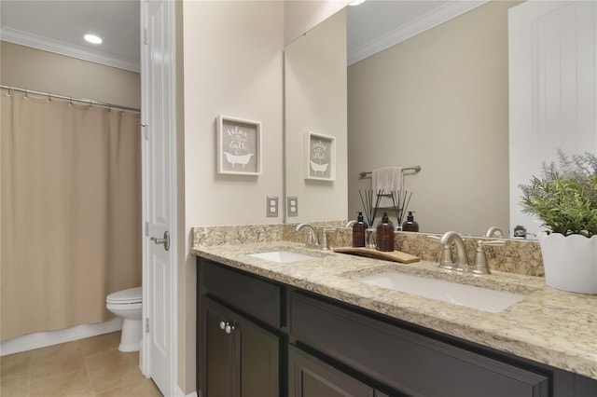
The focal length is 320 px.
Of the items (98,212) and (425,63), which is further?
(98,212)

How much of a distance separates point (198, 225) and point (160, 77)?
94cm

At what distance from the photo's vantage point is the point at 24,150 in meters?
2.44

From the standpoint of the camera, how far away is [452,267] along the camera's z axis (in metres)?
1.13

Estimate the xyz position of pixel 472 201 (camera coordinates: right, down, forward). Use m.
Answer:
(0.65, 0.01, 1.20)

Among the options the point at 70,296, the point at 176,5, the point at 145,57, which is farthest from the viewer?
the point at 70,296

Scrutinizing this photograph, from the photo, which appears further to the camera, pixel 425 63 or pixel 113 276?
pixel 113 276

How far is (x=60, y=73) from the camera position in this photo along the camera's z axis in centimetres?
281

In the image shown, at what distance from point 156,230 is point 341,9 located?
165cm

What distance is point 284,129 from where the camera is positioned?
2.02m

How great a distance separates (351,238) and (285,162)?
0.67m

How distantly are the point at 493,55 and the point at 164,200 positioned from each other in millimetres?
1717

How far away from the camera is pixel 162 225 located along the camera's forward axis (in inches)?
73.8

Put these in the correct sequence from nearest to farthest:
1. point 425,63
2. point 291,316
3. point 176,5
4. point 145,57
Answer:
point 291,316 < point 425,63 < point 176,5 < point 145,57

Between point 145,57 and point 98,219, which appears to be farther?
point 98,219

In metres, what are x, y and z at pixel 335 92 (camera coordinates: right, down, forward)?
(0.21, -0.59, 1.79)

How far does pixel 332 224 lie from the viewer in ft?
5.84

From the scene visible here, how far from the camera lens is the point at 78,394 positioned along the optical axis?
190 cm

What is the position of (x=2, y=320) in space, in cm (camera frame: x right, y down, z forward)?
(-217, 89, 235)

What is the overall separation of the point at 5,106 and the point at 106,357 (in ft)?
6.54

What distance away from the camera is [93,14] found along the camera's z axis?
241 centimetres

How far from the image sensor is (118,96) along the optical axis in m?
3.09

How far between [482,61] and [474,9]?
0.21 metres
